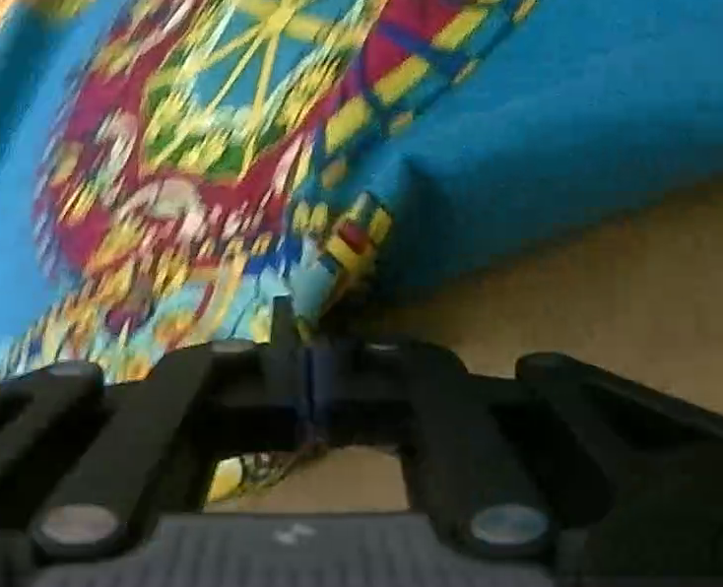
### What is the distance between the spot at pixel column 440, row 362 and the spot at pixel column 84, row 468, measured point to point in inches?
~2.1 inches.

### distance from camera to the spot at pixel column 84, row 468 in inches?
~2.8 inches.

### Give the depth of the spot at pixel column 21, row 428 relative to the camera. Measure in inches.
~3.1 inches.

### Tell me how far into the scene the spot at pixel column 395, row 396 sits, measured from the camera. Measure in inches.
~4.0 inches.

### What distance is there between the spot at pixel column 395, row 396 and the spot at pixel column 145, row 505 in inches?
~1.7 inches.

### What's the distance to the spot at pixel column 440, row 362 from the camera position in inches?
~4.2 inches.

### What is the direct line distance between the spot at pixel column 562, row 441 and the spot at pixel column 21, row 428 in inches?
~2.5 inches.

